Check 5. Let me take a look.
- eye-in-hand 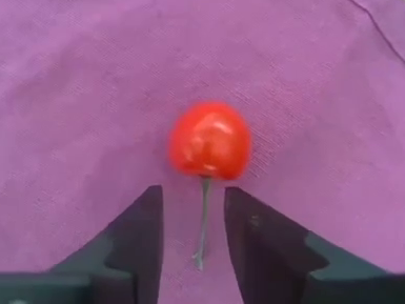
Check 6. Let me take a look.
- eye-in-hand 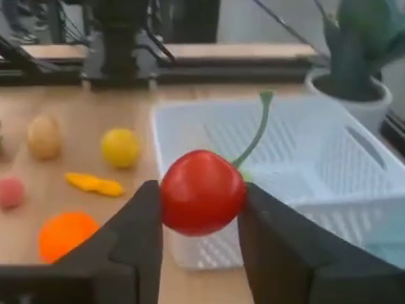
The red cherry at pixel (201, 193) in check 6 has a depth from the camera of 3.7 inches.
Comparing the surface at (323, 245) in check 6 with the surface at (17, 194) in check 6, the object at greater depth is the surface at (17, 194) in check 6.
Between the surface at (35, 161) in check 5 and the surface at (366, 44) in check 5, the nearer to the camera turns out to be the surface at (35, 161) in check 5.
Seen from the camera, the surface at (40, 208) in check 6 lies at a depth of 13.0 inches.
